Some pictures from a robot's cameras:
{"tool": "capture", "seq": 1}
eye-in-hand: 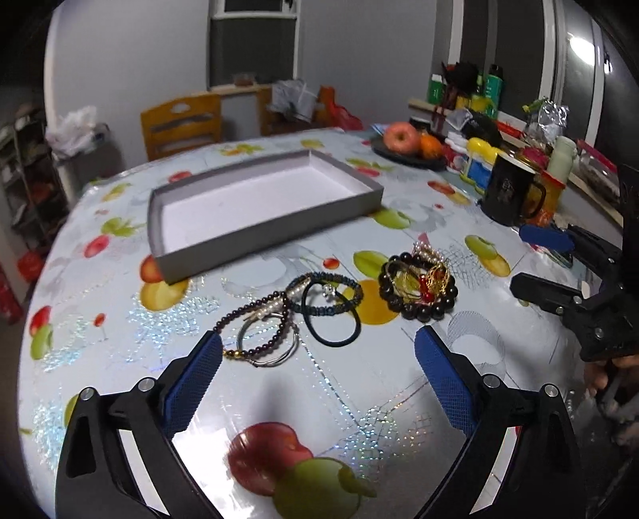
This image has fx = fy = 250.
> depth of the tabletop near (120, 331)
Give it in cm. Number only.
16.8
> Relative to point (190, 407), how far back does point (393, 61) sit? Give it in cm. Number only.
84.6
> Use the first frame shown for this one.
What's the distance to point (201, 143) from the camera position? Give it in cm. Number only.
103.3
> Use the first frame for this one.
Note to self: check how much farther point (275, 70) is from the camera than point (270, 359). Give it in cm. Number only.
93.4
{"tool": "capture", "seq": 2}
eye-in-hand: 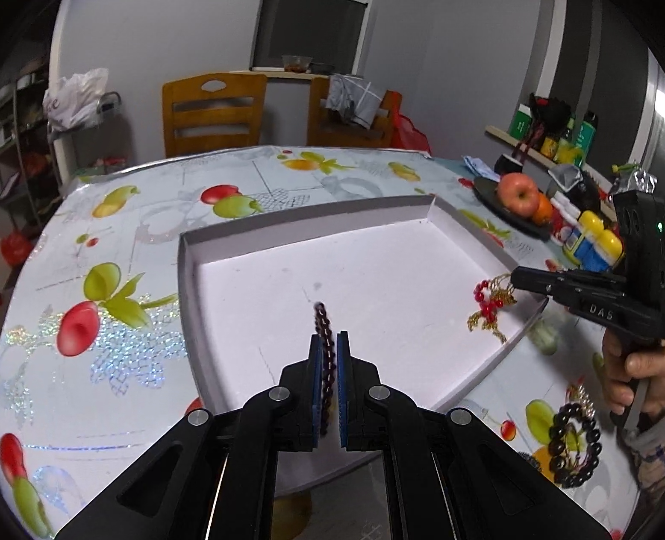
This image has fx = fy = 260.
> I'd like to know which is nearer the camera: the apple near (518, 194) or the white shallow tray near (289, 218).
white shallow tray
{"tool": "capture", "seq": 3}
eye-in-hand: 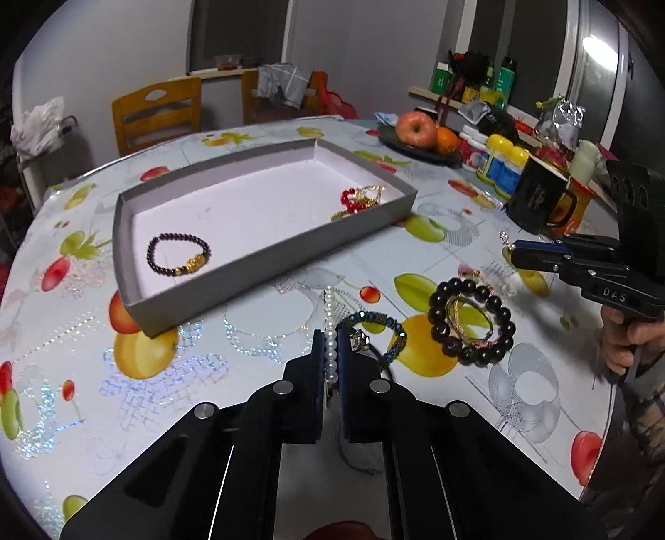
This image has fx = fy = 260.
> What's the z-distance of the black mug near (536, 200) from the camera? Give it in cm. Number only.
29.6
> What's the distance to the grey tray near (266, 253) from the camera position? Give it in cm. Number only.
17.1
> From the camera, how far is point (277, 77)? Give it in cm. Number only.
86.9
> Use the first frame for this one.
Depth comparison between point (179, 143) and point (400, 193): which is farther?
point (179, 143)
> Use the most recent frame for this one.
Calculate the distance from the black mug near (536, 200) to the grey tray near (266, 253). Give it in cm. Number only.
40.1
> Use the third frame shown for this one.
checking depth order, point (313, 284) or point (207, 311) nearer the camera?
point (207, 311)
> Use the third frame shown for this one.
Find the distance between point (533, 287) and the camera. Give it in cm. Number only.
23.5
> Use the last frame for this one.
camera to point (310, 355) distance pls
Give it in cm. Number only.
10.0
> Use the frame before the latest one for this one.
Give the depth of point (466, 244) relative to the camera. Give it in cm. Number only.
28.5
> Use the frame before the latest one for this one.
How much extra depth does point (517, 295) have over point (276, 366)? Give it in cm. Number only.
7.8
